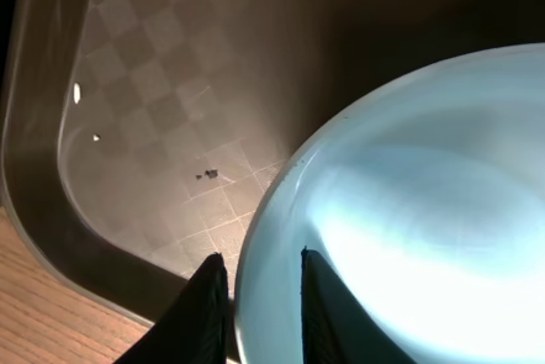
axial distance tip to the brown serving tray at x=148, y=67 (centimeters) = 6.2
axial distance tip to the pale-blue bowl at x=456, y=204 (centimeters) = 2.4
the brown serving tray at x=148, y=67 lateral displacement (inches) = left: 1.4
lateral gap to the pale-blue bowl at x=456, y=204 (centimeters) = right: 5.7
